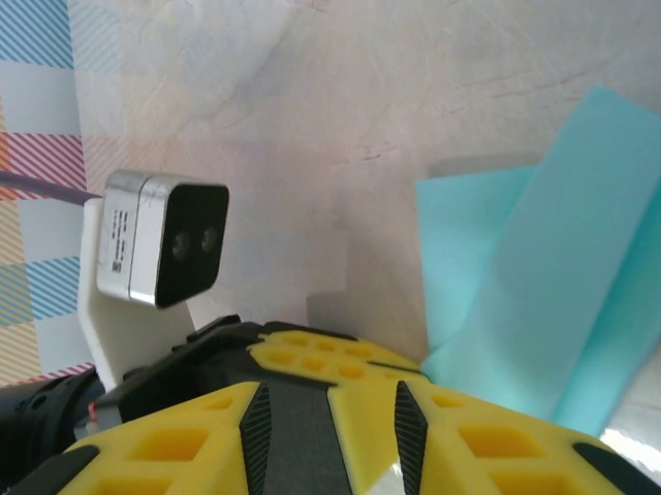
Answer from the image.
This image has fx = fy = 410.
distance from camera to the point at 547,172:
4 inches
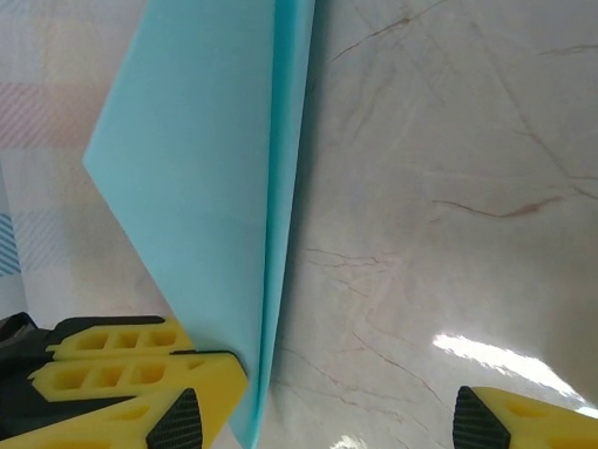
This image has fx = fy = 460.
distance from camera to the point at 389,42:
5 inches
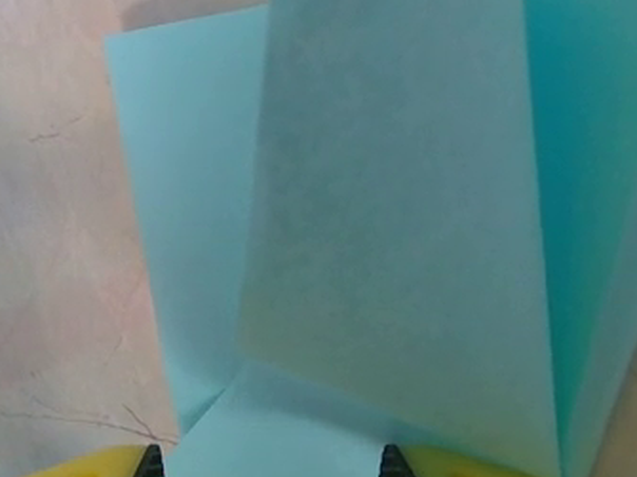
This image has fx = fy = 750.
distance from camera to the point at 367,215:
3 inches
